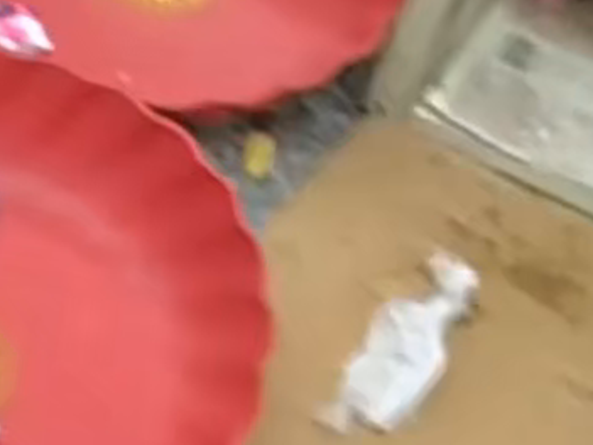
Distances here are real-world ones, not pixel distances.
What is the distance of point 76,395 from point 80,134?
0.363ft

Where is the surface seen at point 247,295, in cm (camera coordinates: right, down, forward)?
(-1.8, 2.6, 45.7)

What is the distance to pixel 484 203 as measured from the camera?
582 millimetres

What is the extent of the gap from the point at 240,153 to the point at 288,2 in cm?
10.2

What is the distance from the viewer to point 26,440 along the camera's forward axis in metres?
0.456

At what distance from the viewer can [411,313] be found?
503 mm

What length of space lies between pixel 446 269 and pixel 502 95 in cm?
12.3

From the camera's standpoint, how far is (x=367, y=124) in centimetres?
59.5

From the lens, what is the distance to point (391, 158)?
579mm

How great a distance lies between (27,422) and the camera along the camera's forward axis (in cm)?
46.2

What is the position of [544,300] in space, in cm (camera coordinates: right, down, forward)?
(10.1, 3.2, 56.0)

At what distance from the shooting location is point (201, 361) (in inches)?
17.85

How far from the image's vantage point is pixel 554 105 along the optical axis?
2.029ft

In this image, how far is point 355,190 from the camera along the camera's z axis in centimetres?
56.3

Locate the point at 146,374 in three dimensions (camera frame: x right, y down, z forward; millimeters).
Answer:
(-55, 56, 464)
